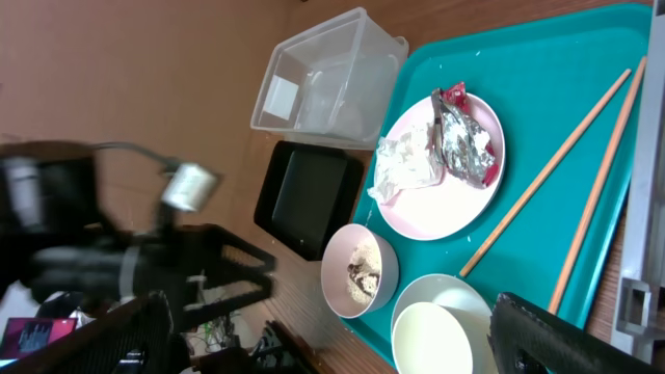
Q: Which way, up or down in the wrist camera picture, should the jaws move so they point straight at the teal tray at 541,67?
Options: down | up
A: up
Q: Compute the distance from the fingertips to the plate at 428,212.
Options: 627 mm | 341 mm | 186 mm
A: 341 mm
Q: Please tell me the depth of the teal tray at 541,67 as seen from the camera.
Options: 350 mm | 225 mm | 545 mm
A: 350 mm
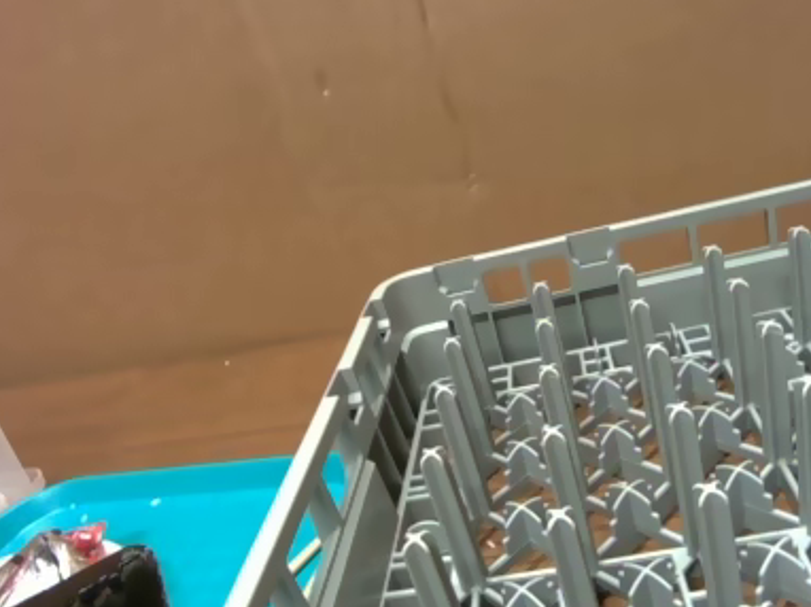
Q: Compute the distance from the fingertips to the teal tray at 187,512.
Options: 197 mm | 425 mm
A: 425 mm
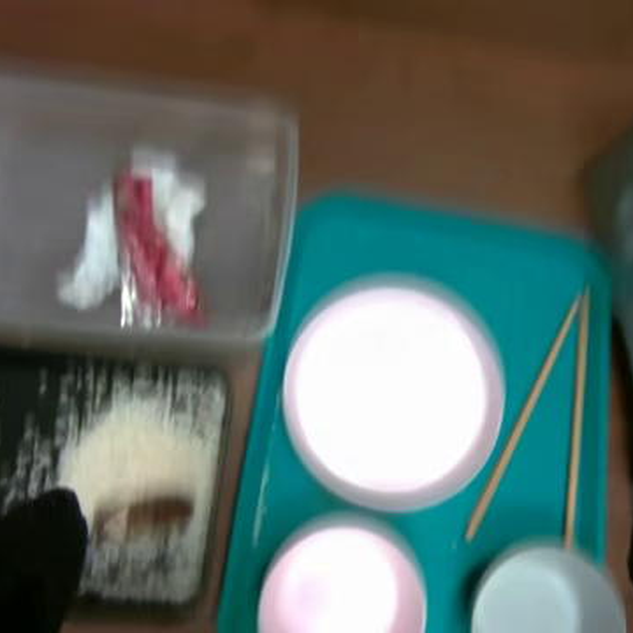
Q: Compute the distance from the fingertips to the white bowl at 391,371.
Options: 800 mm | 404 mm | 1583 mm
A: 404 mm
